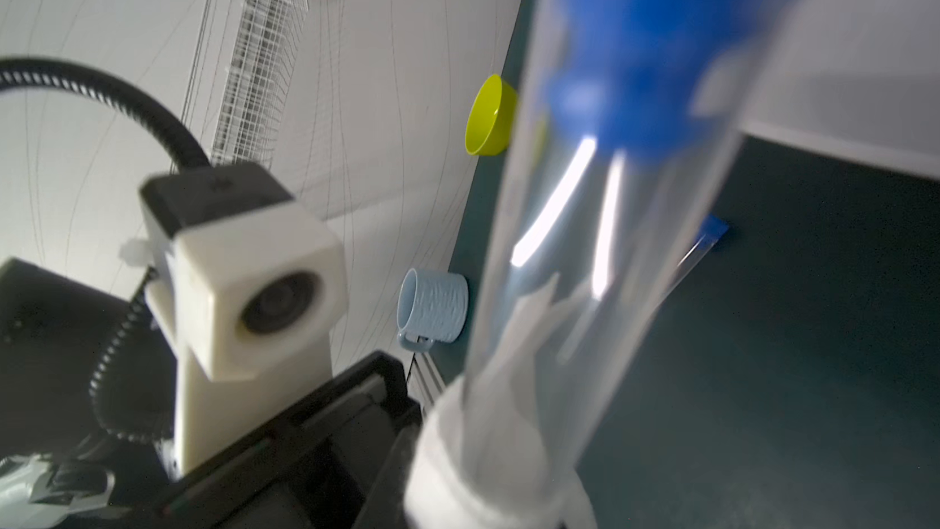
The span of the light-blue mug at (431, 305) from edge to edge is 4.1 inches.
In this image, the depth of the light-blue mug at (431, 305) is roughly 21.9 inches.
